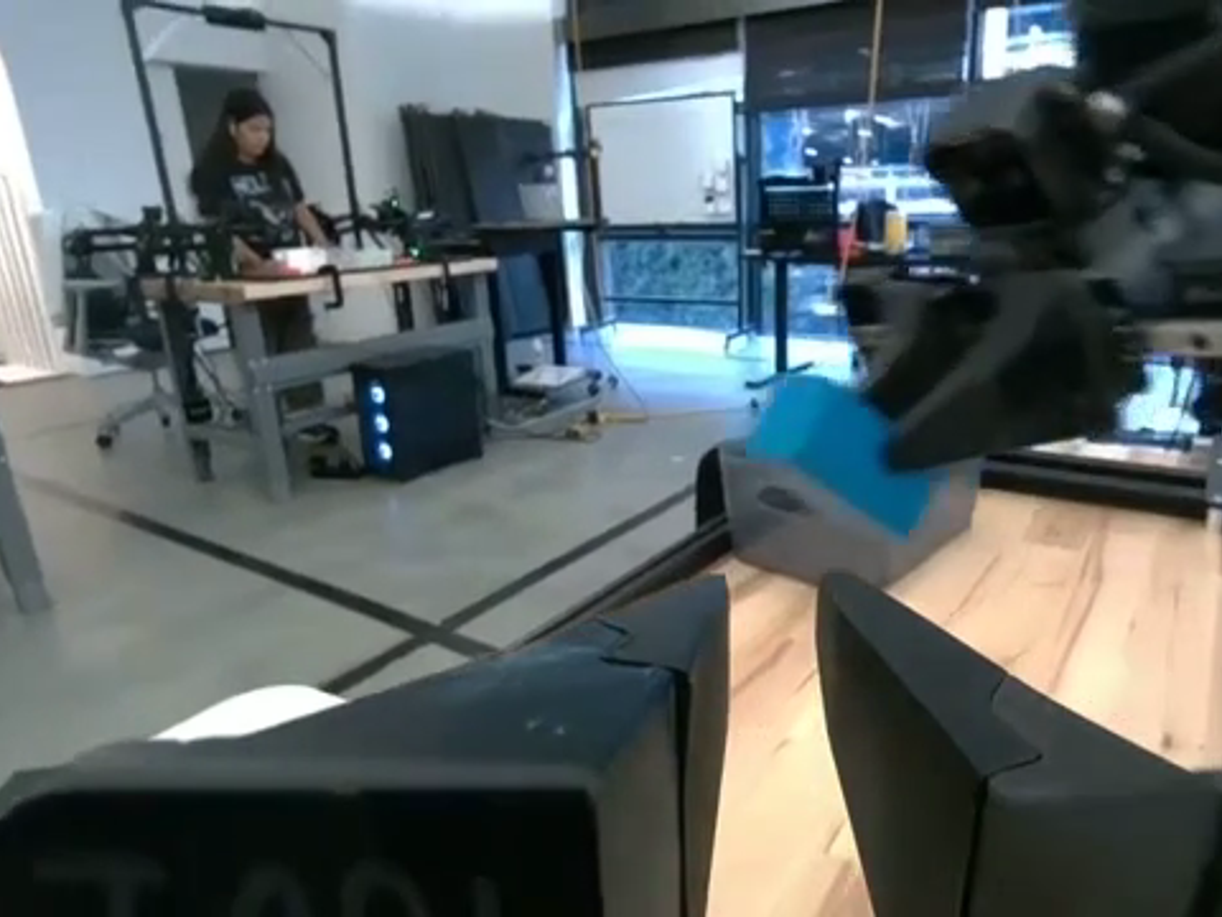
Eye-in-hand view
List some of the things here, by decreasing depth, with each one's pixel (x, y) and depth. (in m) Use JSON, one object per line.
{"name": "whiteboard", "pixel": [660, 161], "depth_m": 5.249}
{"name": "office chair", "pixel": [108, 324], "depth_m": 3.904}
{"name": "black computer tower", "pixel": [418, 413], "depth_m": 3.510}
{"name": "gray plastic bin", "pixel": [780, 520], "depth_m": 0.575}

